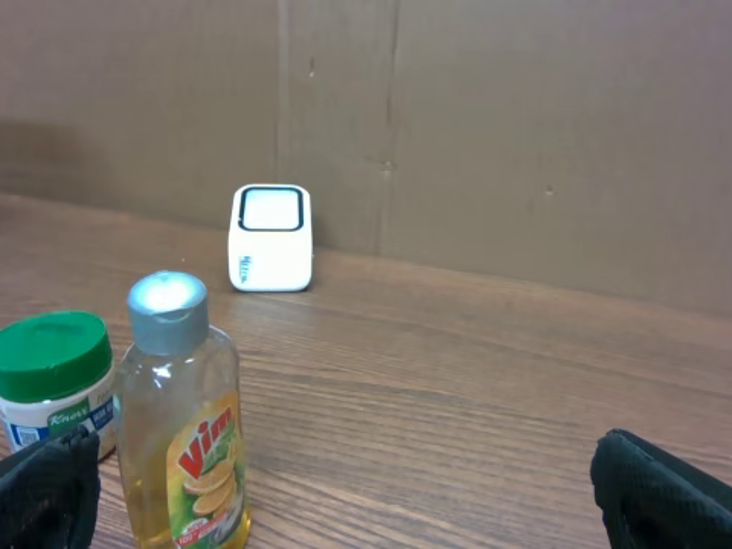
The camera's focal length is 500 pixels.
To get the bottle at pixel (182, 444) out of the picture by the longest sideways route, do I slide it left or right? right
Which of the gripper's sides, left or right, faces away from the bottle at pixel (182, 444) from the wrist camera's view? right
